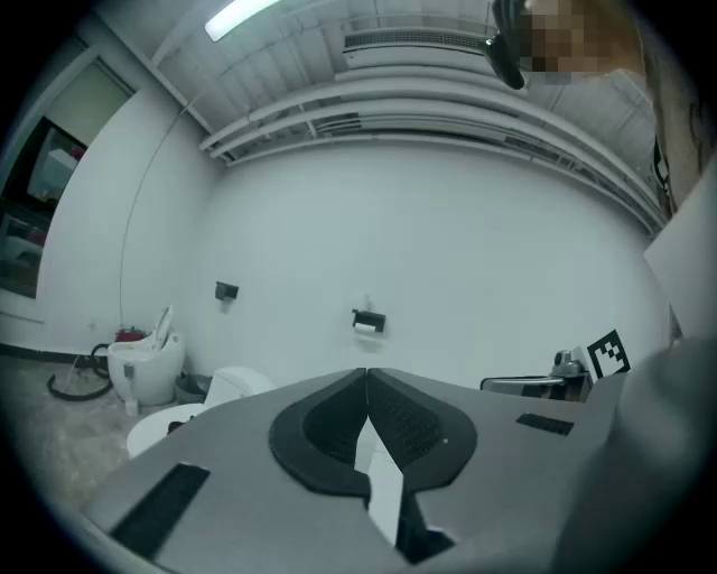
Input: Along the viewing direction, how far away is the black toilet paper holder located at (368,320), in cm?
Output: 93.0 centimetres
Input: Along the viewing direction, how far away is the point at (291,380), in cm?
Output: 93.5 centimetres
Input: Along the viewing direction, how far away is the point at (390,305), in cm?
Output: 92.6 centimetres
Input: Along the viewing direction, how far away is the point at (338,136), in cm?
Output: 116.7 centimetres
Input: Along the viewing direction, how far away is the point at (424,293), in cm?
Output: 90.7 centimetres
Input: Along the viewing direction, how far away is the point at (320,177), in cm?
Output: 120.4 centimetres
